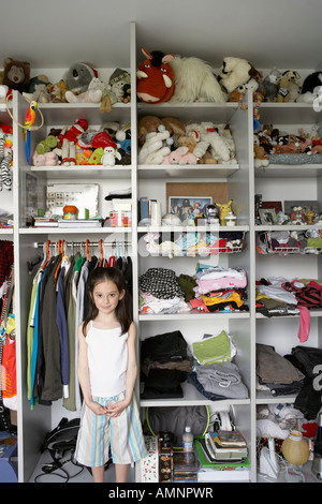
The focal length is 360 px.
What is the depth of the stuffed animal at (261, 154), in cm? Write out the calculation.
Edges: (255, 143), (256, 168)
True span ≈ 15.8 cm
Span in the image = √((256 - 255)² + (168 - 143)²) = 25 px
Distance = focal length × true span / span in the image = 360 × 15.8 / 25 = 227.5 cm
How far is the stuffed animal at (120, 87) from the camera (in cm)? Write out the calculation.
Edges: (119, 68), (119, 102)
True span ≈ 21.9 cm
Span in the image = 102 - 68 = 34 px
Distance = focal length × true span / span in the image = 360 × 21.9 / 34 = 231.9 cm
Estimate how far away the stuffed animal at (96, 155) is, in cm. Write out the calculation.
Edges: (97, 148), (97, 165)
True span ≈ 10.6 cm
Span in the image = 165 - 148 = 17 px
Distance = focal length × true span / span in the image = 360 × 10.6 / 17 = 224.5 cm
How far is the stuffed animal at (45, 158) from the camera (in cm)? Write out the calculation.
Edges: (32, 159), (58, 158)
True span ≈ 16.3 cm
Span in the image = √((58 - 32)² + (159 - 158)²) = 26 px
Distance = focal length × true span / span in the image = 360 × 16.3 / 26 = 225.7 cm
